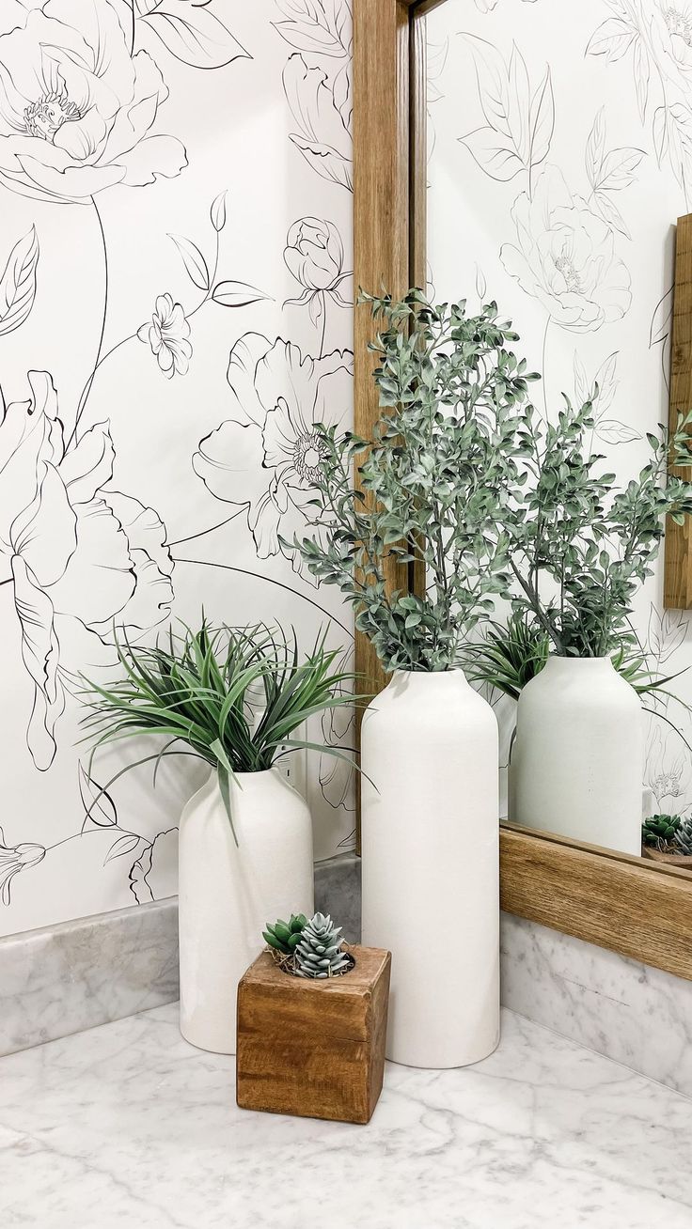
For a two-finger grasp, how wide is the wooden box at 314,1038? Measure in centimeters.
11.8

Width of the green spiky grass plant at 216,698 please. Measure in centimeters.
20.7

